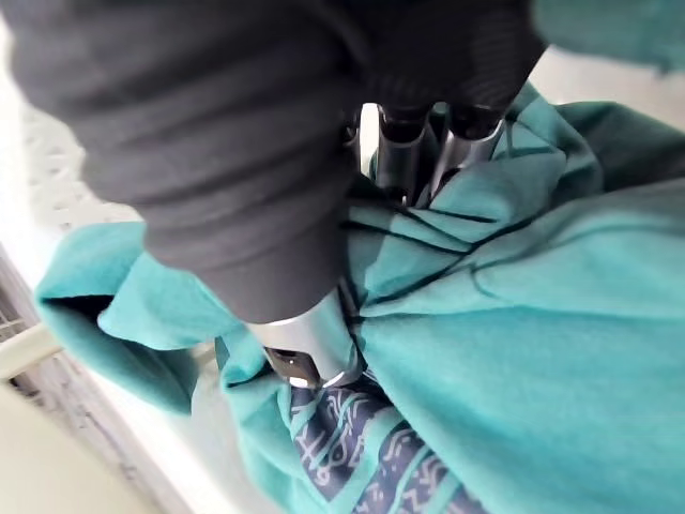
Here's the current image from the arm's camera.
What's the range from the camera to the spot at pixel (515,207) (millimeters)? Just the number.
75
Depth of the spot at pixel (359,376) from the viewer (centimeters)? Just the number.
9.6
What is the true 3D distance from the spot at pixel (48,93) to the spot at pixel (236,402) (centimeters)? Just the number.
9.4
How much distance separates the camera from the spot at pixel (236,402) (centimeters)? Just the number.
10.7
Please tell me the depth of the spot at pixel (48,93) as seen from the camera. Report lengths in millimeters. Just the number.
42
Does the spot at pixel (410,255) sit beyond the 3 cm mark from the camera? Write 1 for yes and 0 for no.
1
